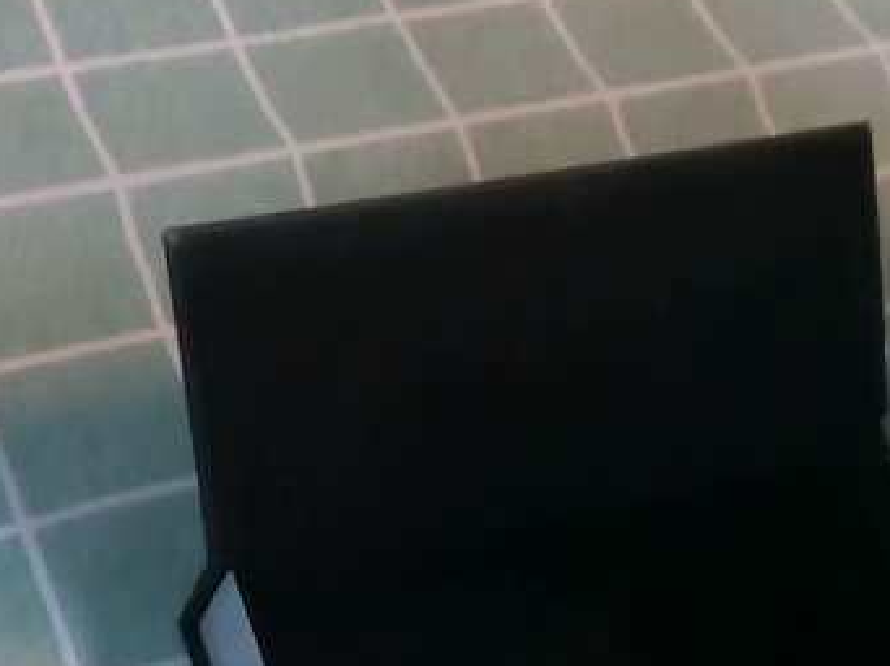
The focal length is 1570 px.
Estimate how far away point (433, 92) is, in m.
0.432
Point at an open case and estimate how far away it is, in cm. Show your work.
Location: (560, 469)
Edge pixels: (200, 579), (885, 411)
Span in pixels = sqrt((885 - 200)**2 + (579 - 411)**2) = 705 px
True span ~ 15.6 cm
Depth = focal length * true span / span in pixels = 1570 * 15.6 / 705 = 34.7 cm
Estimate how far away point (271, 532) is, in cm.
31.3
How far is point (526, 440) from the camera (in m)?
0.325
